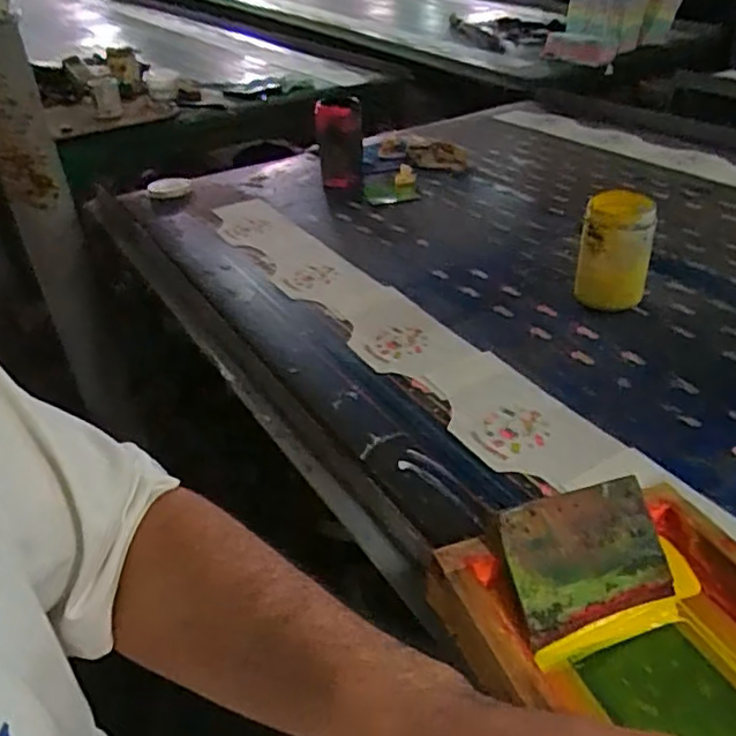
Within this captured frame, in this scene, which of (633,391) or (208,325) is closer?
(633,391)

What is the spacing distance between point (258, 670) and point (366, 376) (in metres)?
0.61

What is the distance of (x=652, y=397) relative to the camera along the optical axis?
2.677 feet

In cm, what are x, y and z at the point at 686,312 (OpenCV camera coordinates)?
(46.4, -8.1, 97.8)

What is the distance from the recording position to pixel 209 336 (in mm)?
1004

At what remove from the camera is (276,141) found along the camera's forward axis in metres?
2.32

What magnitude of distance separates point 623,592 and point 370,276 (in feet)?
2.33

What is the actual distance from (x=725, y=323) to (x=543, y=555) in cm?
59.1

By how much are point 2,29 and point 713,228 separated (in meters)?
1.40

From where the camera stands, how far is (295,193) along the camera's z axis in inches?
57.86

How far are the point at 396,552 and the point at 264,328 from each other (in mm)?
471

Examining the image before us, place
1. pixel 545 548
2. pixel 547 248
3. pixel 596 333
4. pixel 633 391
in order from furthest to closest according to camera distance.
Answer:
pixel 547 248 → pixel 596 333 → pixel 633 391 → pixel 545 548

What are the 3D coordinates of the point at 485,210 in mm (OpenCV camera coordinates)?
(242, -325, 1387)

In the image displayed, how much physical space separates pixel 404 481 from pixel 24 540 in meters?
0.47

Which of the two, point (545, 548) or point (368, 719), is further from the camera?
point (545, 548)

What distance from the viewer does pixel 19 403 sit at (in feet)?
1.01

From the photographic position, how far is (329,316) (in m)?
1.01

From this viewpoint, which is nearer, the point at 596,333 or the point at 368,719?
the point at 368,719

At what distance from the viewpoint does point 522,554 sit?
1.735ft

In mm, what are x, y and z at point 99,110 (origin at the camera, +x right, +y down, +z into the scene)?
(-957, -920, 2397)

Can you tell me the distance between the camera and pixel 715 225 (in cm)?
123.2

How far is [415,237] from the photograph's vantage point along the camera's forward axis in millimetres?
1251

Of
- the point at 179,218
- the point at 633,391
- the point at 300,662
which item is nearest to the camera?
the point at 300,662
